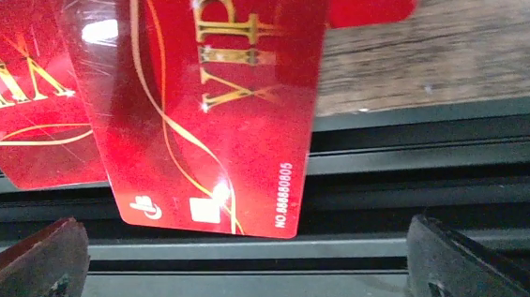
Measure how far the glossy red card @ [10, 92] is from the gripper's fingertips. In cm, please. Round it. Estimated at 7 cm.
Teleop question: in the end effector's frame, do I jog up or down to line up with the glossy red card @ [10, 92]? Move up.
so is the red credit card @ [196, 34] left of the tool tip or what yes
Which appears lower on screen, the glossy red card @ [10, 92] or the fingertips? In the 2D image, the fingertips appear lower than the glossy red card @ [10, 92].
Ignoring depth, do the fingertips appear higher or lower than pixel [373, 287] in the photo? The fingertips are higher in the photo.
